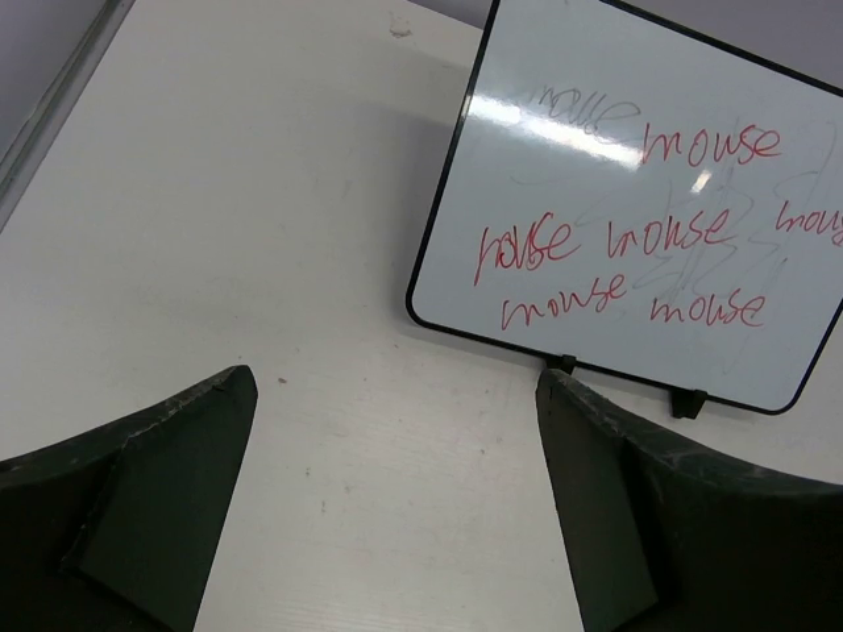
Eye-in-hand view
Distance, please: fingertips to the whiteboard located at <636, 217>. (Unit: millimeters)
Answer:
approx 382 millimeters
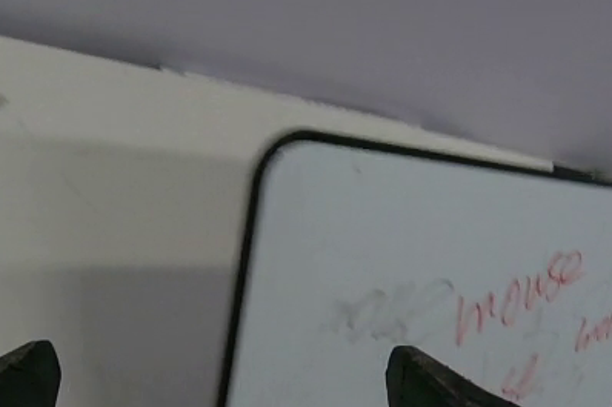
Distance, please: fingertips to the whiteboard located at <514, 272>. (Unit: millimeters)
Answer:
approx 285 millimeters
